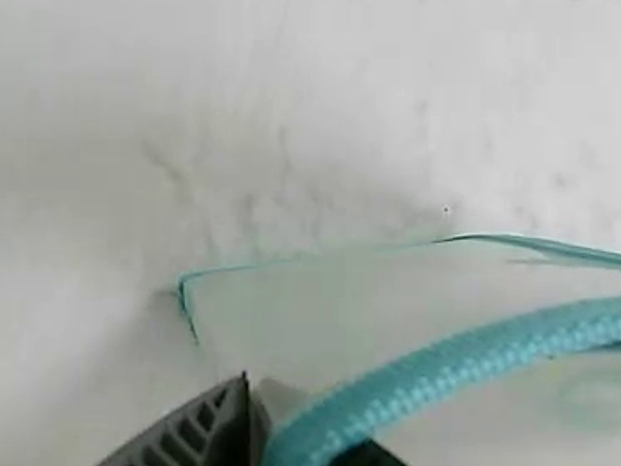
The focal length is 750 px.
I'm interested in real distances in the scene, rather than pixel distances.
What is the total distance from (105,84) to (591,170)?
20.4 centimetres

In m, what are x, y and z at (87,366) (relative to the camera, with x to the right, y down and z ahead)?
(-0.086, 0.052, 0.287)

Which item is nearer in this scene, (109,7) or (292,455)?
(292,455)

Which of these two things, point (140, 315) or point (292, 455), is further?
point (140, 315)

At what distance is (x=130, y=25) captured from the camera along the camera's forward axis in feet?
1.04

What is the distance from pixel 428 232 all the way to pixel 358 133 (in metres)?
0.05

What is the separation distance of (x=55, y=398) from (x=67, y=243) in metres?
0.06

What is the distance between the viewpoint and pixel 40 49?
0.31 metres

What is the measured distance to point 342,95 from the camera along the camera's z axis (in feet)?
1.03

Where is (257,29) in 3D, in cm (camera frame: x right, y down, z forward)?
(-2.3, -8.6, 32.0)

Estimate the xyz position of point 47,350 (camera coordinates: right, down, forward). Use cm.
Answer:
(-10.2, 4.5, 28.8)

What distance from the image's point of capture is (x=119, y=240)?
298mm

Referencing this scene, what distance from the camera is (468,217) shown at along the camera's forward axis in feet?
1.01

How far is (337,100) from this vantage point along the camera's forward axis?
0.32m

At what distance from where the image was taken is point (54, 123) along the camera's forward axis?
12.07 inches

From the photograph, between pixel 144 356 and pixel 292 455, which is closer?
pixel 292 455

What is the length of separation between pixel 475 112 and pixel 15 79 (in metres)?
0.19

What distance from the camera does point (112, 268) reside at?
0.30 m

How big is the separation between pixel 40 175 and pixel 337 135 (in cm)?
12.1

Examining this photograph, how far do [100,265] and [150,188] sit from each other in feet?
0.12

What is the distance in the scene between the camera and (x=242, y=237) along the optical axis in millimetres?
301
